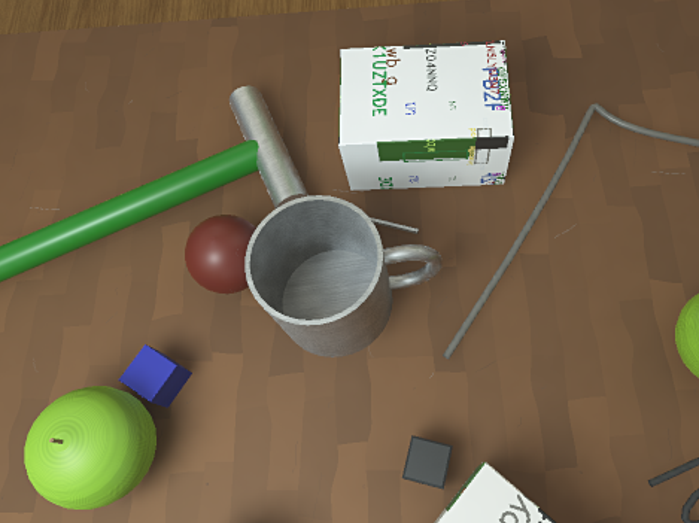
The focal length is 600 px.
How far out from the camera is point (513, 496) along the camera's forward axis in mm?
326

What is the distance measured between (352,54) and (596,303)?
251mm

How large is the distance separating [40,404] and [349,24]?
1.289ft

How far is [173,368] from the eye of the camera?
16.21 inches

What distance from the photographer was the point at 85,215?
468 millimetres

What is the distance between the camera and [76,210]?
0.501 metres

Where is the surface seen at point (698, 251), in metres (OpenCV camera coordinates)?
(0.253, -0.008, 0.420)

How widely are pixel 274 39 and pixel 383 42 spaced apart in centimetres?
9.7

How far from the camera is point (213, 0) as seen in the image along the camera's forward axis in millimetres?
1441

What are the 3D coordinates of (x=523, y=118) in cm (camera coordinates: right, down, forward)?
(14.1, -11.6, 47.9)

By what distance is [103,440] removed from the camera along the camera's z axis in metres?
0.364

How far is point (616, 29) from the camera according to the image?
498mm

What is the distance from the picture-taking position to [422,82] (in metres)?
0.422

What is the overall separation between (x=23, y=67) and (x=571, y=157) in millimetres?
487

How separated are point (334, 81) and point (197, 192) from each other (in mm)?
151

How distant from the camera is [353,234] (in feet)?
1.360

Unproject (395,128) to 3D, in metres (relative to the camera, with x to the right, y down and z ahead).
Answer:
(0.032, -0.091, 0.412)
